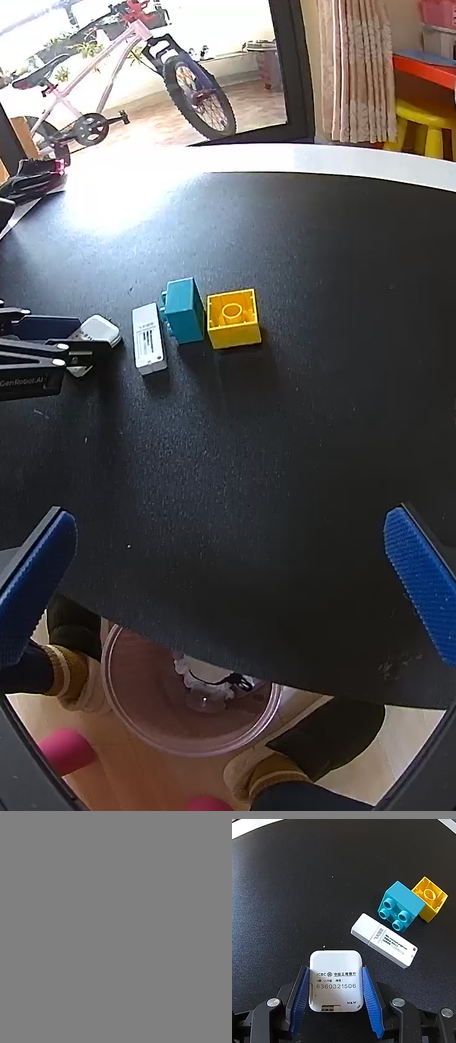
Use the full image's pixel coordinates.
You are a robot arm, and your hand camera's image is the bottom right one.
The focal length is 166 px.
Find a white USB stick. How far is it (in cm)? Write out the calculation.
Pixel: (384, 940)
Edge pixels: (377, 951), (391, 930)
Span in the image = √((391 − 377)² + (951 − 930)²) = 25 px
Actual span ≈ 2.1 cm
Depth = focal length × actual span / span in the image = 166 × 2.1 / 25 = 13.9 cm
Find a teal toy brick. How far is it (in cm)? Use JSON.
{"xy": [400, 906], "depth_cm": 12.2}
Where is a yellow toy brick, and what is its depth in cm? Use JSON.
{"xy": [430, 898], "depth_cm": 13.3}
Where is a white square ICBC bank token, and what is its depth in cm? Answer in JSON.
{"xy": [335, 980], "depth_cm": 11.6}
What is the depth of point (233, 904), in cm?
15.7
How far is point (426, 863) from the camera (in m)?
0.19
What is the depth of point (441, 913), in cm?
15.3
